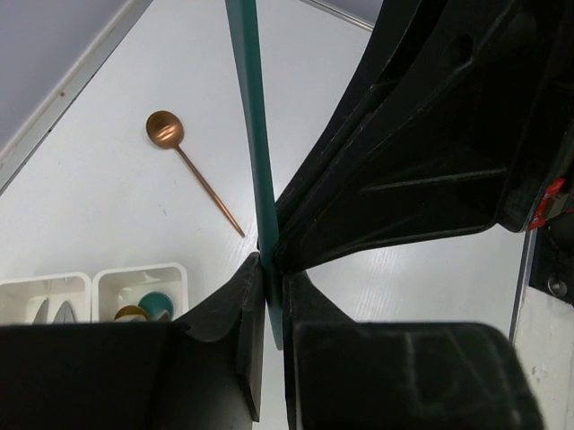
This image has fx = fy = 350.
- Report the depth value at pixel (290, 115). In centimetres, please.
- ~54.6 cm
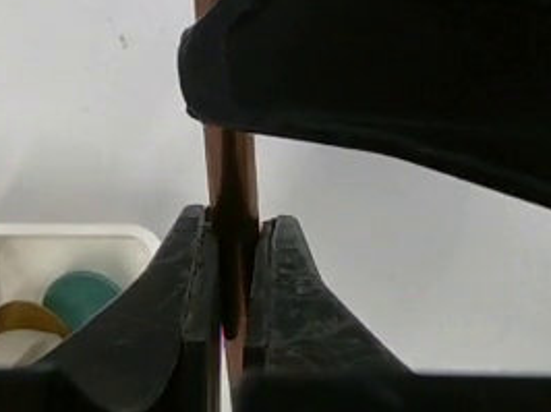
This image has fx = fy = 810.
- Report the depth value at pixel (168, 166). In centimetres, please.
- ~38.6 cm
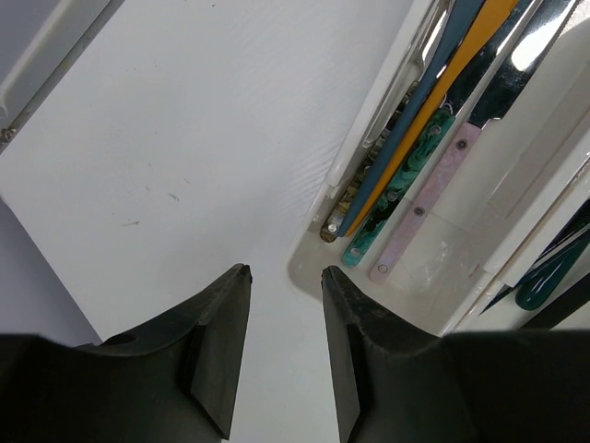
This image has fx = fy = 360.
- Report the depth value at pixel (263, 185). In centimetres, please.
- ~26.6 cm
